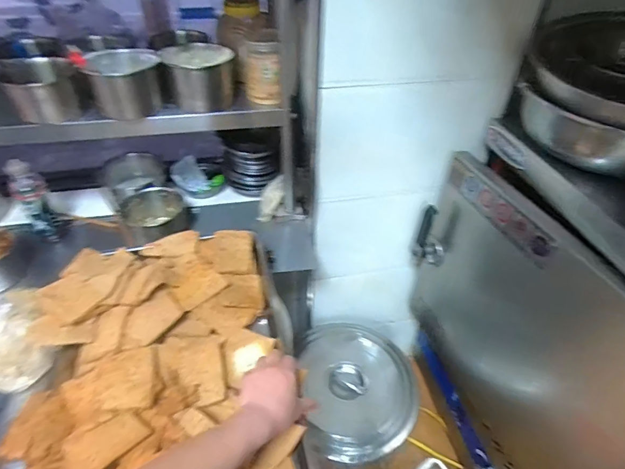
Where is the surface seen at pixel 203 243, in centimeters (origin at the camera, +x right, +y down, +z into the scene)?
(-24.2, 2.0, 86.8)

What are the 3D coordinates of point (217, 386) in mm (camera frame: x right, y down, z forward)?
(-160, 255, 657)

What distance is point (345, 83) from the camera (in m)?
0.838

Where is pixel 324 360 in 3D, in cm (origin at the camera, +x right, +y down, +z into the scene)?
(3.5, 39.6, 123.7)

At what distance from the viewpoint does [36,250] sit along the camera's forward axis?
1009 mm

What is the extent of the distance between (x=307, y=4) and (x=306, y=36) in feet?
0.207

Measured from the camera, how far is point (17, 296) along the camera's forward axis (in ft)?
2.463

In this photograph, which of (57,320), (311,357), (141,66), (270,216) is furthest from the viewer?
(311,357)

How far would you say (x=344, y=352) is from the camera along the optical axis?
1.250 metres

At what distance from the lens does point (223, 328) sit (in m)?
0.748

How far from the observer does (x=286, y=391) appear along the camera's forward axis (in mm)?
535

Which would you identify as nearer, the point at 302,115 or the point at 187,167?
the point at 302,115

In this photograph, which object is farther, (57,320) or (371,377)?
(371,377)

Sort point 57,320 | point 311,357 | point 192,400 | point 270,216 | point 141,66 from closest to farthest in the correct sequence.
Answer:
point 192,400 < point 57,320 < point 141,66 < point 270,216 < point 311,357

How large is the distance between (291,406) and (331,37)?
2.168 ft

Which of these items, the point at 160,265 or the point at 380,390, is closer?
the point at 160,265

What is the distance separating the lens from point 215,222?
1158 mm

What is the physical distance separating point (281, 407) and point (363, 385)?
28.22 inches

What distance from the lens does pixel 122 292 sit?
779mm

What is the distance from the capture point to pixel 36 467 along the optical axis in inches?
20.92

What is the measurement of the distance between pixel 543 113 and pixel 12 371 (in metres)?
1.126

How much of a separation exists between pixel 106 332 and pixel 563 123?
953 mm

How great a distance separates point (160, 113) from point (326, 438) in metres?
0.974
